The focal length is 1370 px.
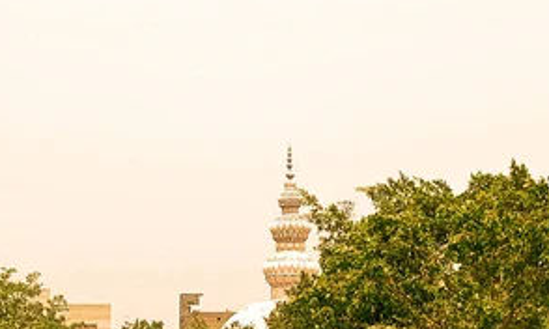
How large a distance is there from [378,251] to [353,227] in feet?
5.34

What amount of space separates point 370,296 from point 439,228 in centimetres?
194

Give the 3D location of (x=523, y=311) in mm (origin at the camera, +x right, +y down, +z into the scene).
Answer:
(3709, 2186, 20483)

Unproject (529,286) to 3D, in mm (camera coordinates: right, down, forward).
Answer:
(3833, 1844, 20718)

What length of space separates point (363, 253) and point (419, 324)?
1.39 meters

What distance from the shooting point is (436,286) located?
2054 cm

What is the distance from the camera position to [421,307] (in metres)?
20.8

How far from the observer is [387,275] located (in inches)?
816

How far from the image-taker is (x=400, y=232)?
20.9 metres

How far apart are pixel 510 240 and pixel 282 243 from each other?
101 ft

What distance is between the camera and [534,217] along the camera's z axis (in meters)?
20.9

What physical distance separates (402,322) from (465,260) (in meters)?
1.41

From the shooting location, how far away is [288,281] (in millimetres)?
49537

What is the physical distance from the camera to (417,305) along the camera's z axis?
20.9 metres

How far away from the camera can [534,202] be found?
72.2ft

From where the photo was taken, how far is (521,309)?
20.5 meters

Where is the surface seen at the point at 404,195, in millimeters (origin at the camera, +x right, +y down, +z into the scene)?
(2232, 533, 23655)

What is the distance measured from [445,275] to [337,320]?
180cm
